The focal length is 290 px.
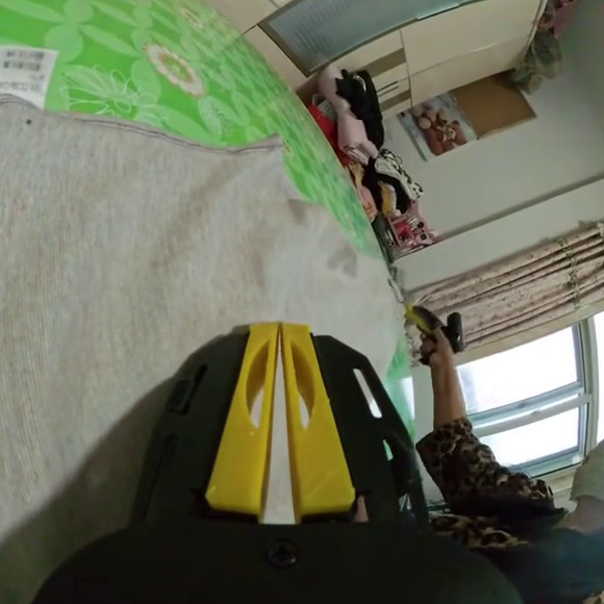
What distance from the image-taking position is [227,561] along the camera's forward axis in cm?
4.0

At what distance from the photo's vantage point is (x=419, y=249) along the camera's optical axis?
277.5 cm

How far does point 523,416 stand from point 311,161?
12.103ft

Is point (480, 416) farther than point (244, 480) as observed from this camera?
Yes

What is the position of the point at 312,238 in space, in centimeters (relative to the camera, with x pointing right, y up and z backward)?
(1.4, 7.7, -35.6)

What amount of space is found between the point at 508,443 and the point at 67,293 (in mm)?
4134

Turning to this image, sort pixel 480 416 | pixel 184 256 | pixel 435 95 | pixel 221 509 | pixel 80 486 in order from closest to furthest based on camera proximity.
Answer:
pixel 221 509 < pixel 80 486 < pixel 184 256 < pixel 435 95 < pixel 480 416

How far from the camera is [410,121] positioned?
251.4 cm

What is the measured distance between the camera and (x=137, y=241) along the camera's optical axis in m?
0.15

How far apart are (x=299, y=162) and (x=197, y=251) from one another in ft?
1.58

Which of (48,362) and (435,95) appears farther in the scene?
(435,95)

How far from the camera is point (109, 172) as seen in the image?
14.1 cm

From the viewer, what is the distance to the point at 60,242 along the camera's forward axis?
0.345 ft

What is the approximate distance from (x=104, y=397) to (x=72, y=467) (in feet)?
0.11

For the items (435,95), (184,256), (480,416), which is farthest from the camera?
(480,416)

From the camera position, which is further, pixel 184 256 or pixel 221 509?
pixel 184 256

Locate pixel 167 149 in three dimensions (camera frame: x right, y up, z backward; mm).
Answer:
(-99, 119, -192)

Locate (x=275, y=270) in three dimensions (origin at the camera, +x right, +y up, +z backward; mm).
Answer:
(-24, 30, -271)

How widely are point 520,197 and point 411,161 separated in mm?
1120

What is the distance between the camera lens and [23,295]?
8.4 cm

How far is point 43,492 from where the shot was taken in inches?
2.55

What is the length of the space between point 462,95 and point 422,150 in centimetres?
71.5

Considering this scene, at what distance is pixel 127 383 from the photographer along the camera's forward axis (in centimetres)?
12.0
